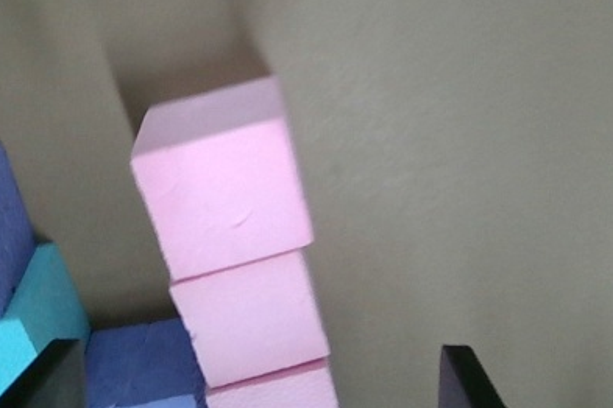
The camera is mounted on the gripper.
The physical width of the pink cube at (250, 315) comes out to 0.056 metres.
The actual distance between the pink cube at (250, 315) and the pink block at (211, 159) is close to 0.074 metres.
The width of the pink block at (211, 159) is 0.061 metres.
